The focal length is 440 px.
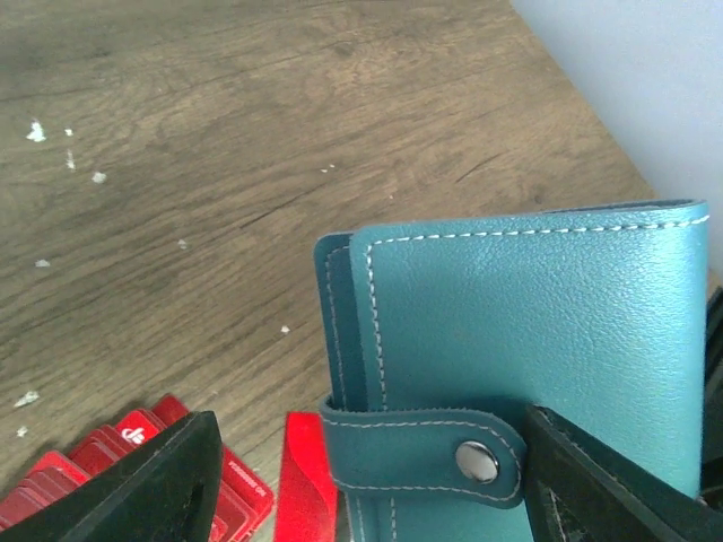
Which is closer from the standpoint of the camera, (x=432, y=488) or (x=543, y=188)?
(x=432, y=488)

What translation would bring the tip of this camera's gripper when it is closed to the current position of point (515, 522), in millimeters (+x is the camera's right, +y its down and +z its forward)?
(32, 20, 2)

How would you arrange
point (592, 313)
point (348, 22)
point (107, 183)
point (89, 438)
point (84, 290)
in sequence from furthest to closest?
point (348, 22) → point (107, 183) → point (84, 290) → point (89, 438) → point (592, 313)

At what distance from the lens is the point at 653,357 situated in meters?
0.08

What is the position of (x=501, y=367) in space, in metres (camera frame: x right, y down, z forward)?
(0.026, 0.018, 0.086)

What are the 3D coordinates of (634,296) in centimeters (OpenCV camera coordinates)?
(4.9, 0.4, 8.0)

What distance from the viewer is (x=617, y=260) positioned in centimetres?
7.8

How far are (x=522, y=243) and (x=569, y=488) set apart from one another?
42 mm

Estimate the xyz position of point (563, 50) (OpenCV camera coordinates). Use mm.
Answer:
(244, -278, 542)

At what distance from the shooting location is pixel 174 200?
0.955ft

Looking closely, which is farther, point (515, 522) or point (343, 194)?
point (343, 194)

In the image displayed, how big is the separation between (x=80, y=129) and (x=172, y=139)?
0.06 metres

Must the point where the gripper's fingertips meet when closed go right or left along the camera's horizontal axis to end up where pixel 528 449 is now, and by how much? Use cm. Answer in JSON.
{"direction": "right", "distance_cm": 3.2}

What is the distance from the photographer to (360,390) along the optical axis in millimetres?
95

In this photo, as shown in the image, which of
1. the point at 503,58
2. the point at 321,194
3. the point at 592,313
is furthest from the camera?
the point at 503,58

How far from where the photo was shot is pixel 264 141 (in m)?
0.33

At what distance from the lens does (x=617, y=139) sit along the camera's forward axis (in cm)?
54.6

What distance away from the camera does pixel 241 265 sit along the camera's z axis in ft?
0.96

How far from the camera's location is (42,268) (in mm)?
250

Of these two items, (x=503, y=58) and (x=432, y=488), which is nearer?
(x=432, y=488)

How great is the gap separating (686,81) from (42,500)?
0.64m

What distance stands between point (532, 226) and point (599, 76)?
56.3cm

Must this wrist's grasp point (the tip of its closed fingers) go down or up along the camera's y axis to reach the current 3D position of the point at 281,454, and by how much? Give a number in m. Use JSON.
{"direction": "down", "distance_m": 0.073}

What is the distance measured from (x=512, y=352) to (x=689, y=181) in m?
0.56

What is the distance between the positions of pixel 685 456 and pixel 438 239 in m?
0.07

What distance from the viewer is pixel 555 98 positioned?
0.48 metres

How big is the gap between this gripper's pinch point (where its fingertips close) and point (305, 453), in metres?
0.19
